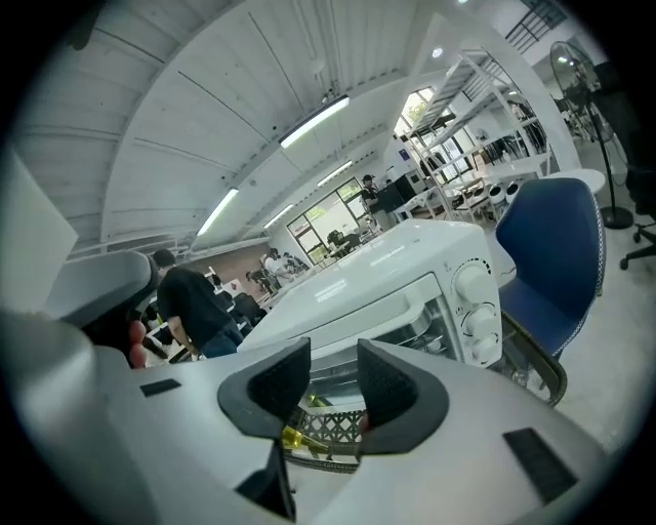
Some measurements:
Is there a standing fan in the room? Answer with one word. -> Yes
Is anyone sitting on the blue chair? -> No, it's empty.
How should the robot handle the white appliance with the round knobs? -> Avoid bumping its glass front or turning its knobs by accident, and check that it isn't hot before touching it.
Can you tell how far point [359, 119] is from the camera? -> 2.7 meters
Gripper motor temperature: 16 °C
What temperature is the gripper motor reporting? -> The gripper motor is reporting 16 °C.
